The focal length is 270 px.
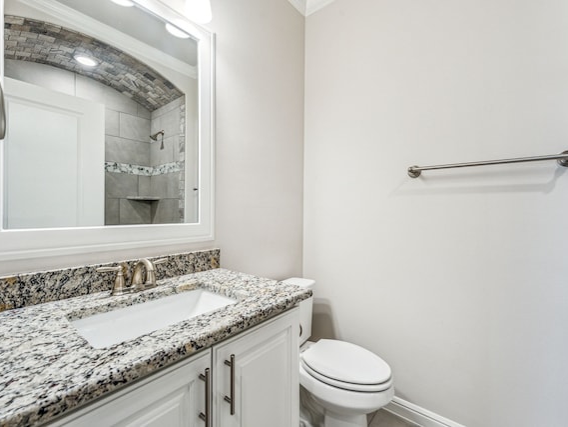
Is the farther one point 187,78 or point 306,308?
point 306,308

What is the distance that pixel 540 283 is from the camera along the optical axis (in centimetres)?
107

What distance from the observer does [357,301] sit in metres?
1.61

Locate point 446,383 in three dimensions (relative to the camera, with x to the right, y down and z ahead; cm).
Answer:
(80, 83, 130)

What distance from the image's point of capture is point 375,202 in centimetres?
153

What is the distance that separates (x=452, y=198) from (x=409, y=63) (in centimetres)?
74

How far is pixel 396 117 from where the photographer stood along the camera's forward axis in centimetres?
144

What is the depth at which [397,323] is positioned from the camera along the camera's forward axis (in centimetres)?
145

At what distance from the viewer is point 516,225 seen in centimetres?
112

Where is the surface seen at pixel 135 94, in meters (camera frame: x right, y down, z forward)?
(-0.59, -0.47, 1.08)

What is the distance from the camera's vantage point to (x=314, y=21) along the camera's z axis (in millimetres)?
1793

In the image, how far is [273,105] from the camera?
63.2 inches

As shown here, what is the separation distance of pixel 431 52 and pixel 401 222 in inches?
34.2

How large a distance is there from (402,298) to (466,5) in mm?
1455

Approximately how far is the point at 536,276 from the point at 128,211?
65.5 inches

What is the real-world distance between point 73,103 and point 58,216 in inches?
15.2

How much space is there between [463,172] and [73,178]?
63.0 inches

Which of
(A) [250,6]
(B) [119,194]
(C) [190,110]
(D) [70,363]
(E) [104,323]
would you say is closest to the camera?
(D) [70,363]

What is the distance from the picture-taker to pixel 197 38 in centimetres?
124

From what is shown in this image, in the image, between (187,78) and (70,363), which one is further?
(187,78)

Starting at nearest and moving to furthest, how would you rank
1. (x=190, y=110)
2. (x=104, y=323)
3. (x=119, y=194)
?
(x=104, y=323) < (x=119, y=194) < (x=190, y=110)

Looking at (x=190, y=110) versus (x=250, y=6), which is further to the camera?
(x=250, y=6)

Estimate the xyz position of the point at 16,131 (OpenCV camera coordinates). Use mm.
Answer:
(-806, -247, 834)
